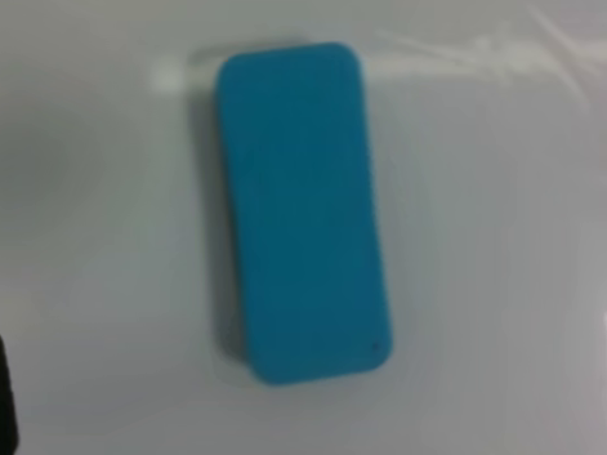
> what depth is the surface at (290, 444) at
26.5 centimetres.
> The surface at (170, 240) is how far from the camera?
26.2 centimetres.
> How far off is the surface at (251, 454) from the surface at (499, 177)?
12.6 centimetres.
> What is the depth value of the surface at (499, 177)?
27.5 centimetres.
> How far does the surface at (269, 27) lie from the point of view of this shot?
26.5 centimetres.
> Is the separation between the surface at (437, 391) and the camera under 50 centimetres?
Yes.
